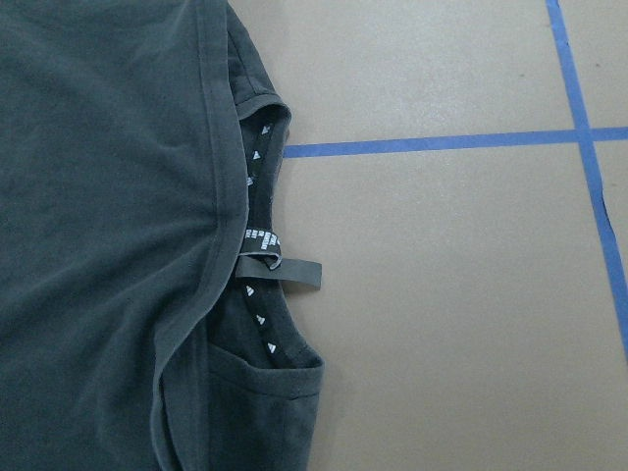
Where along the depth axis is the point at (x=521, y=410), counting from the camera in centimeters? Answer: 26.0
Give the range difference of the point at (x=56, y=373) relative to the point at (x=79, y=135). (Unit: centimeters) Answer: -4.8
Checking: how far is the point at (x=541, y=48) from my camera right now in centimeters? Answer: 33.8
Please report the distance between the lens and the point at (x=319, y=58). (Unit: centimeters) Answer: 35.2
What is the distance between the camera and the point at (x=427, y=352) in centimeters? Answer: 27.5
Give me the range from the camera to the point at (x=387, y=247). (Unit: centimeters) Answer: 29.8
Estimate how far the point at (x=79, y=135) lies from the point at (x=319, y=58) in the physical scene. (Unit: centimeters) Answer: 18.6
